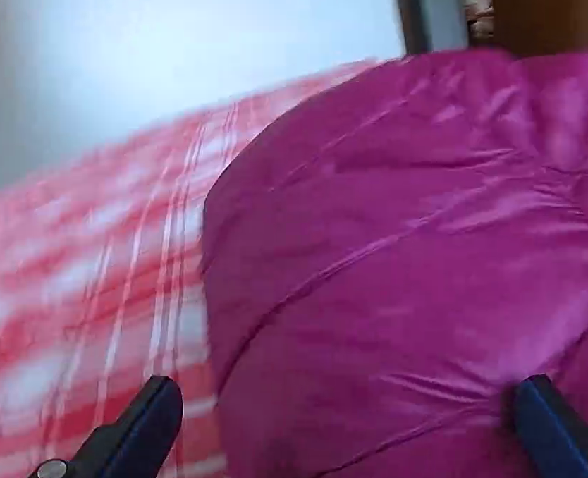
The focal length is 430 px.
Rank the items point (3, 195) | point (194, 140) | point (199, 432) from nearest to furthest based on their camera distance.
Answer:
point (199, 432)
point (194, 140)
point (3, 195)

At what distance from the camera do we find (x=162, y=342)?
27.5 cm

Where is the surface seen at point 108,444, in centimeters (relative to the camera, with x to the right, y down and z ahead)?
(-4.2, 4.5, 8.3)

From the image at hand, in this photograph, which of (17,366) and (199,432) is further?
(17,366)

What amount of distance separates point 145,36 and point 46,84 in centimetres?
57.9

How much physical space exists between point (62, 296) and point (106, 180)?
1.326 ft

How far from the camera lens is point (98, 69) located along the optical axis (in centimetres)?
194.1

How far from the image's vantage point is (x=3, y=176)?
2023 millimetres

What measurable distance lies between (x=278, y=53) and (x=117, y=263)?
6.421 feet

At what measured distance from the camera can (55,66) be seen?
187.3 cm

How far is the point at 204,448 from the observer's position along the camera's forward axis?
18.3 centimetres

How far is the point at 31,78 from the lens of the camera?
1.862 metres

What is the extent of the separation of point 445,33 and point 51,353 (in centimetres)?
383.5

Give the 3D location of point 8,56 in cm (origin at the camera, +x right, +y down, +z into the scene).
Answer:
(-152.7, -95.5, 177.4)

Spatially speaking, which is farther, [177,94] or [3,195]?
[177,94]

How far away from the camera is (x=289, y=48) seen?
82.77 inches

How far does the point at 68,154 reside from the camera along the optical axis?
6.807 ft

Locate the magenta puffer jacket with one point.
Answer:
(448,265)
